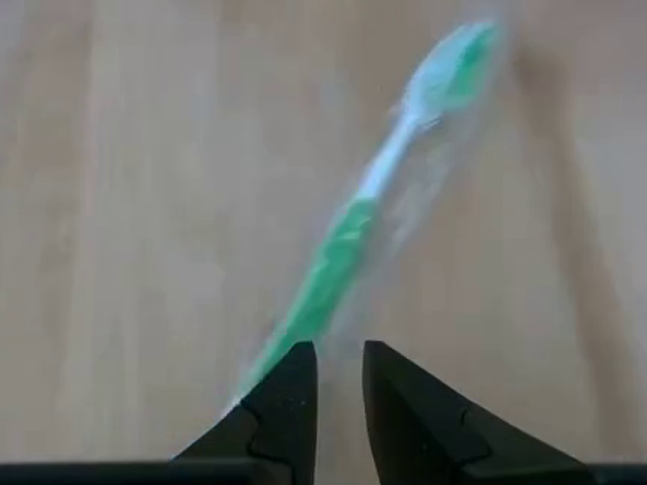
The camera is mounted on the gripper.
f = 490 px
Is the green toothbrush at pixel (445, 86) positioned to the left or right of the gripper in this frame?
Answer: Right
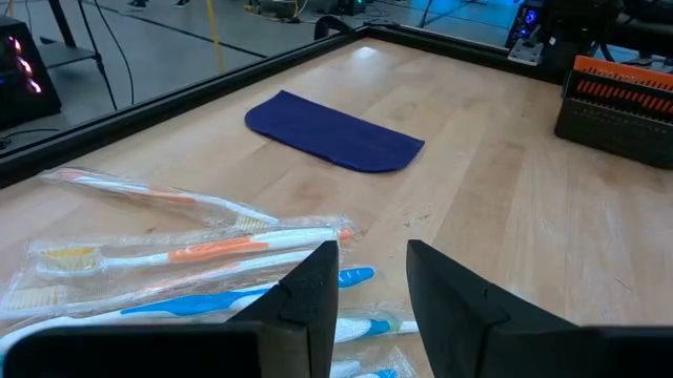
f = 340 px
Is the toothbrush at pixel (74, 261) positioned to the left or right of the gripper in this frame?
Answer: Left
